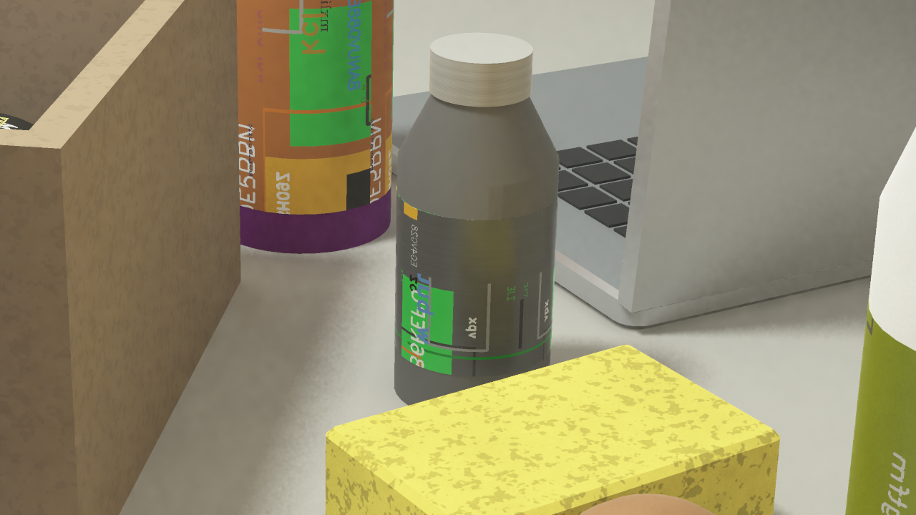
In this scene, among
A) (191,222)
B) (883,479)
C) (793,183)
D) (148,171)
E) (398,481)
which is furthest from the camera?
(793,183)

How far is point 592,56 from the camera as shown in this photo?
38.96 inches

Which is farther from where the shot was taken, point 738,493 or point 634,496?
point 738,493

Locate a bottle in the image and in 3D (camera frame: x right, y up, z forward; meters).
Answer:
(474, 223), at (0.005, 0.010, 0.626)

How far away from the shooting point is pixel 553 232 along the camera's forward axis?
0.645 m

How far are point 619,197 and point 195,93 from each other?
0.197 m

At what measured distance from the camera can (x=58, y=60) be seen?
709mm

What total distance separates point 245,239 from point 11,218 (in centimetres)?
25.1

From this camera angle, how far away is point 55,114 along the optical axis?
0.536 m

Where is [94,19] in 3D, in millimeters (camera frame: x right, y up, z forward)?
(-117, 77, 702)

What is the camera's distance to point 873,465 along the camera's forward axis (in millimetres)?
452

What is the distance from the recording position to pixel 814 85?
2.304 feet

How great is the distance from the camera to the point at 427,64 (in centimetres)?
97.2

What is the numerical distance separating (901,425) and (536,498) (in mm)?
122

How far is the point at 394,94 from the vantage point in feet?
3.058

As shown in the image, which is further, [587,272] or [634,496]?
[587,272]

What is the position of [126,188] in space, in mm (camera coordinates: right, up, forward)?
(-88, 18, 579)

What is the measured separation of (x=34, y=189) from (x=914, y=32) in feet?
1.063
